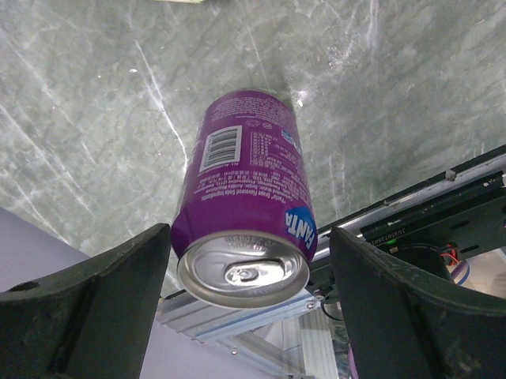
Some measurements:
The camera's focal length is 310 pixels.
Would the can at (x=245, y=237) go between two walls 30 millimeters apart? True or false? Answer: false
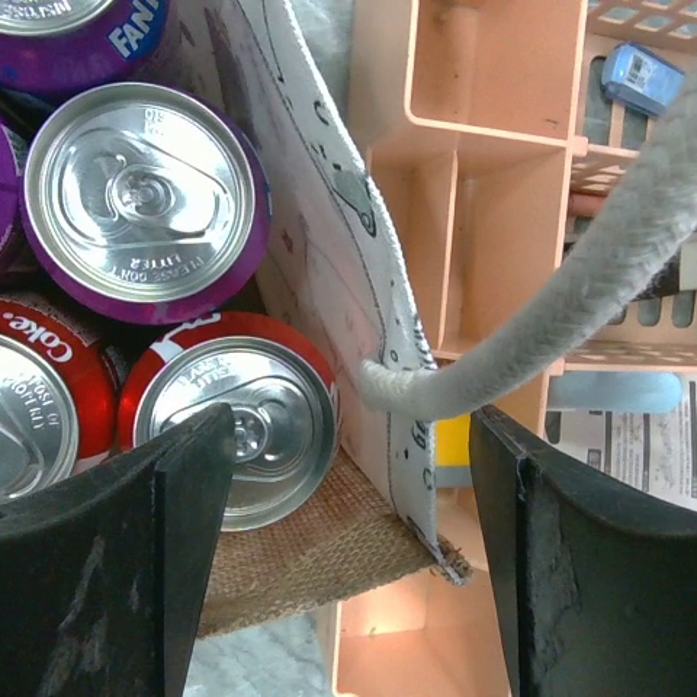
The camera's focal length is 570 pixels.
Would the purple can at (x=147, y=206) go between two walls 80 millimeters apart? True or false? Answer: true
